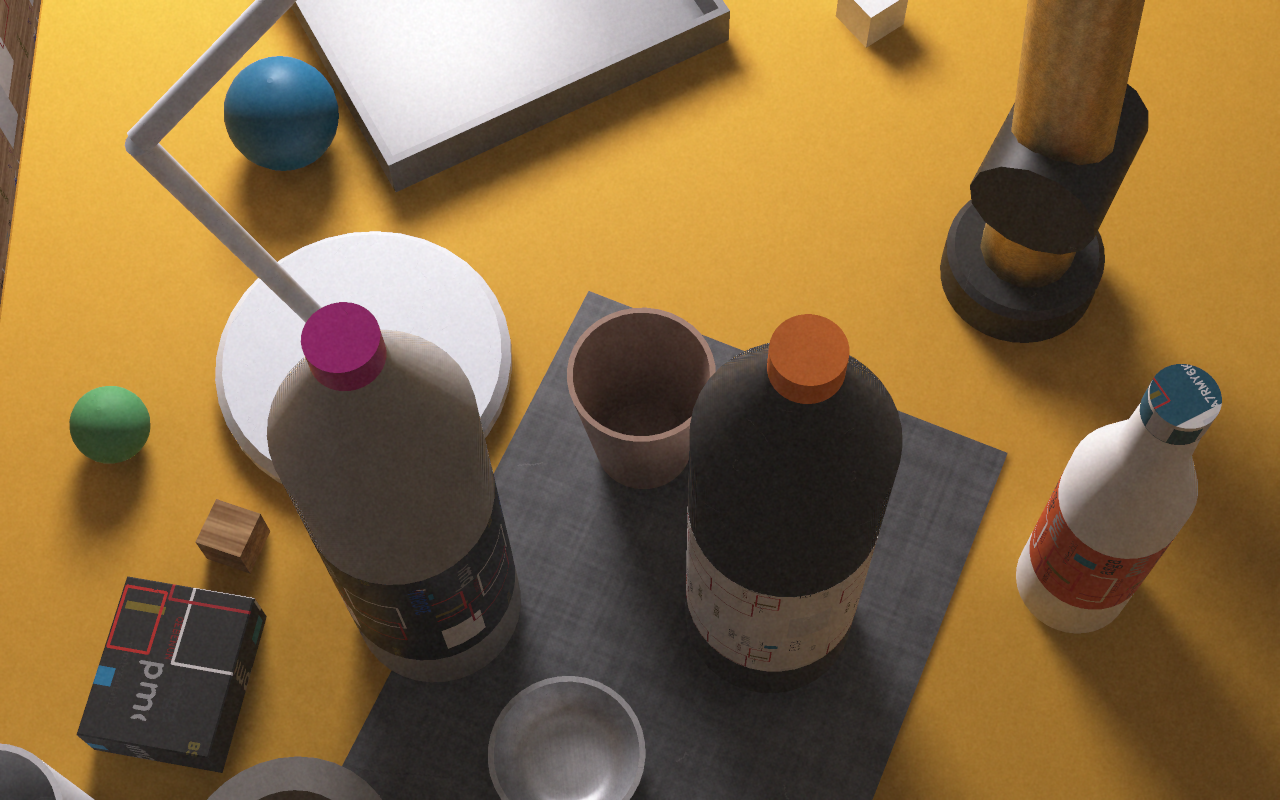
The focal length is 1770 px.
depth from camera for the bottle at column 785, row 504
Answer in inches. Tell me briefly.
Roughly 27.7 inches.

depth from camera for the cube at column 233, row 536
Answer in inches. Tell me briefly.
Roughly 37.0 inches.

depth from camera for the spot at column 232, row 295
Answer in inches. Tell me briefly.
Roughly 40.6 inches.

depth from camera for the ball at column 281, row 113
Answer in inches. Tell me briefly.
Roughly 39.8 inches.

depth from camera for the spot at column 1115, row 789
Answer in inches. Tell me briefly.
Roughly 35.5 inches.

